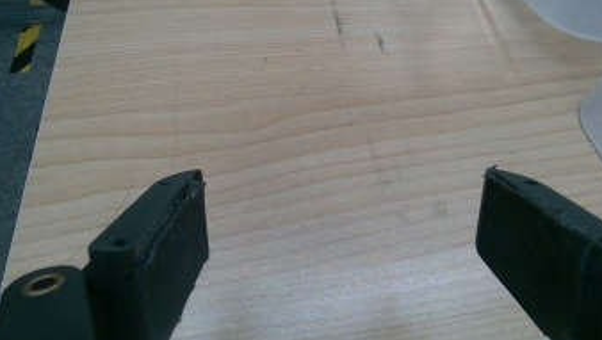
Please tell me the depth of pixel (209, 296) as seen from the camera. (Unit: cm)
13.9 centimetres
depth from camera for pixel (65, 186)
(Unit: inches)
6.3 inches
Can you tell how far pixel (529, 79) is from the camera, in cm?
20.1 centimetres
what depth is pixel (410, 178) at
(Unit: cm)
16.7 centimetres
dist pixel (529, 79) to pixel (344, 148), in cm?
11.0 centimetres
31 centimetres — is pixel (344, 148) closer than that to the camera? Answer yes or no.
yes
